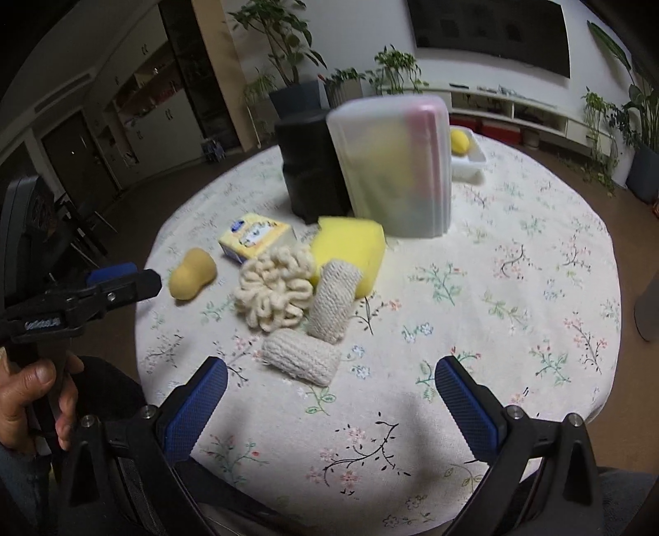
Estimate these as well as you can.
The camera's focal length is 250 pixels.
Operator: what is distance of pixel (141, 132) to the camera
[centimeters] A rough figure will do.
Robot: About 227 centimeters
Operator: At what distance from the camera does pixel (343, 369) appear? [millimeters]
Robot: About 163 millimeters
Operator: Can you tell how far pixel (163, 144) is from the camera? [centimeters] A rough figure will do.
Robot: About 236 centimeters
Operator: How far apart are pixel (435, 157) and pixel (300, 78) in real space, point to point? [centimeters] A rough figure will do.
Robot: About 223 centimeters
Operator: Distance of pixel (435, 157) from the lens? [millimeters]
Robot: About 171 millimeters
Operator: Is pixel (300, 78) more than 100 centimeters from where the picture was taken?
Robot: Yep
